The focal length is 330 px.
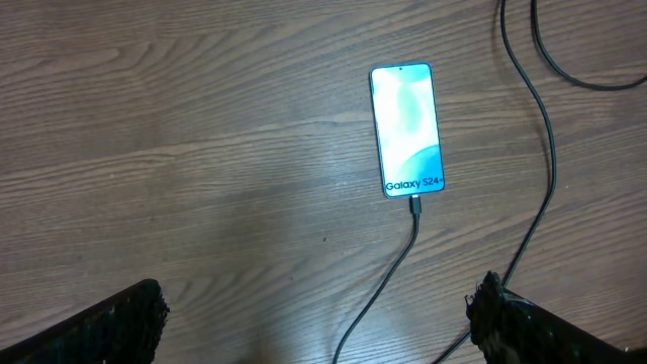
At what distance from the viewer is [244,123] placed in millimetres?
391

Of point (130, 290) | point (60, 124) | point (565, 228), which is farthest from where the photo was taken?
point (565, 228)

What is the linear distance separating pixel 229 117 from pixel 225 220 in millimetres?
123

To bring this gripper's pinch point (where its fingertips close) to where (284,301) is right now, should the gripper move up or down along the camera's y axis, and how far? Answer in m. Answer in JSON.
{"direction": "down", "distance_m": 0.110}

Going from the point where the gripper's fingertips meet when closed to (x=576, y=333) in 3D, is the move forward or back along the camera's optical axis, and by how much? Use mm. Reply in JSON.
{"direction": "back", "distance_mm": 30}

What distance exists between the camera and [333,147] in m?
0.399

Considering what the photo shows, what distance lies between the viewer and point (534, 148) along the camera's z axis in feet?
1.366

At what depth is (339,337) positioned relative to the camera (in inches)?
15.73

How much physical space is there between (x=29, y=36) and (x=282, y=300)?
424 millimetres

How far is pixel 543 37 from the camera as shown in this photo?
0.417 meters

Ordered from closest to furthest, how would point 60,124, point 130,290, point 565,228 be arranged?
1. point 130,290
2. point 60,124
3. point 565,228

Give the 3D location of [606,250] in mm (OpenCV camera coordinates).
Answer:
(368, 88, 424)

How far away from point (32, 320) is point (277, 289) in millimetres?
283

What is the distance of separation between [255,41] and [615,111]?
470 millimetres

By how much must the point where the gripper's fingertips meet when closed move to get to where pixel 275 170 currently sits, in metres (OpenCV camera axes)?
(-0.057, -0.048, 0.299)

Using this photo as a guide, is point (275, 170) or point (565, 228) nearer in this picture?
point (275, 170)

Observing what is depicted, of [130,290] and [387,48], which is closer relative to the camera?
[130,290]

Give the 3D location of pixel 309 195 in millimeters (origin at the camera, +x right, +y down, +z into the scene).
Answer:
(-17, 16, 397)

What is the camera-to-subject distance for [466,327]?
1.346ft

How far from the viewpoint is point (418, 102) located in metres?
0.397

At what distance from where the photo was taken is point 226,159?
390 millimetres

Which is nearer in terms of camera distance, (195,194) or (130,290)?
(130,290)

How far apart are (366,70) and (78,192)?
0.370 metres

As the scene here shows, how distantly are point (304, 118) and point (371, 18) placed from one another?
0.149 metres

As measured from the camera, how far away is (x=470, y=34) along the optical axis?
41.0cm

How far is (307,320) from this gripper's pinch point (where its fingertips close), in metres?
0.330

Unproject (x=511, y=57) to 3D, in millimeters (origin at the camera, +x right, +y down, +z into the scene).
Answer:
(235, -158, 409)
